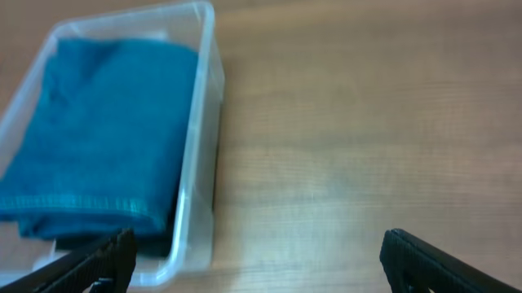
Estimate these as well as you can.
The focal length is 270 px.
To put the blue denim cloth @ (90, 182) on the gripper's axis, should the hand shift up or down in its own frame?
down
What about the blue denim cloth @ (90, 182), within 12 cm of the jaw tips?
no
